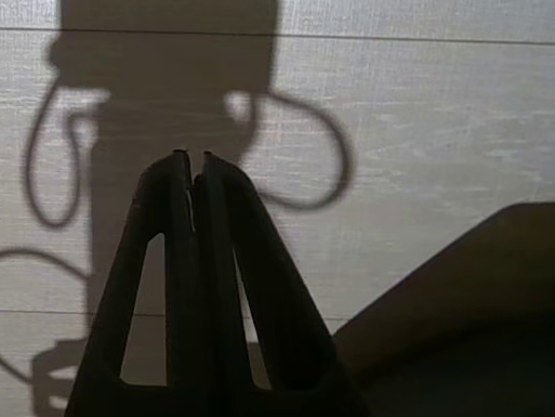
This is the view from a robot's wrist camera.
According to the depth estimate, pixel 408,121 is 46.5 centimetres from the camera.
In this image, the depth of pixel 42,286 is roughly 46.3 centimetres.
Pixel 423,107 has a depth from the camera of 46.3 centimetres.
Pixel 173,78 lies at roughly 42.5 centimetres from the camera.
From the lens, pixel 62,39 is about 40.2 centimetres away.
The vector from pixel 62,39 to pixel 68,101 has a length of 3.8 centimetres.
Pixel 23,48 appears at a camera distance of 39.9 centimetres.
